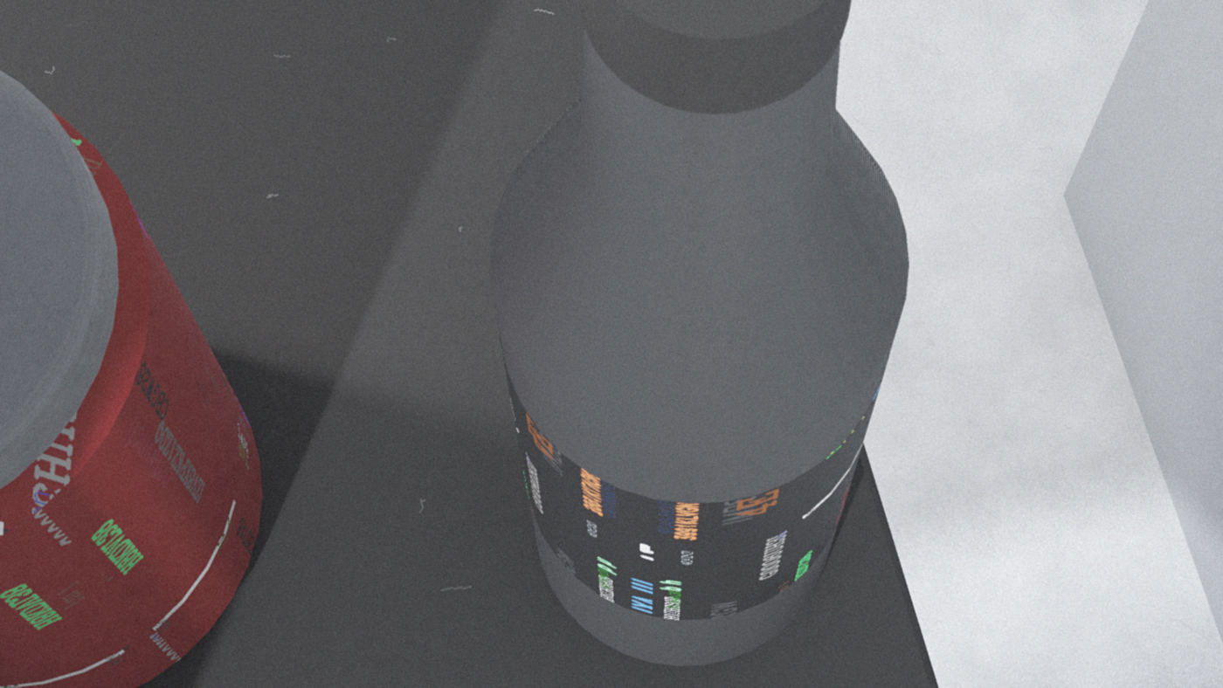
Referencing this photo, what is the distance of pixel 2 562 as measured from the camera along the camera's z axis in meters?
0.34

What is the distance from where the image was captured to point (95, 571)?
1.190 feet

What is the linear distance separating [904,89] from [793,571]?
1.03m

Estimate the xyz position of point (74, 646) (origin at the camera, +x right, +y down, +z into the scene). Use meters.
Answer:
(-0.095, 0.054, 0.387)

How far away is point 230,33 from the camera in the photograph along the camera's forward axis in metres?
0.48

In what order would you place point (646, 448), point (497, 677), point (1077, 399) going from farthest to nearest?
point (1077, 399), point (497, 677), point (646, 448)

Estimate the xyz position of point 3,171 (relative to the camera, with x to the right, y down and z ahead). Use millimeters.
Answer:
(-91, -26, 326)

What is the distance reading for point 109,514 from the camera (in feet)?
1.15

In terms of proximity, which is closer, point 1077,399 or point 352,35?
point 352,35

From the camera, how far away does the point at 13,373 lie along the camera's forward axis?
0.32 metres

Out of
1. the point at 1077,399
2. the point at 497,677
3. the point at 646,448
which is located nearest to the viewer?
the point at 646,448

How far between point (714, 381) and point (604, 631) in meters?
0.14

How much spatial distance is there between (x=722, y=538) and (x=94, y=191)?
110 mm

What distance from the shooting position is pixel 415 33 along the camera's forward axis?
0.48 m

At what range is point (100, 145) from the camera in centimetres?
47.3

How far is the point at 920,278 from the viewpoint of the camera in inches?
52.66

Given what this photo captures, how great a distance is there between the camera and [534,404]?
1.044 ft

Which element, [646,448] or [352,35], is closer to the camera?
[646,448]

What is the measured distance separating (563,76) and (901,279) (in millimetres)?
184

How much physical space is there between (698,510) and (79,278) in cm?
9.7

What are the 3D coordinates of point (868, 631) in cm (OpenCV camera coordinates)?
(5.1, 5.7, 43.4)

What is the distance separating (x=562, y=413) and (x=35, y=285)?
8.0cm
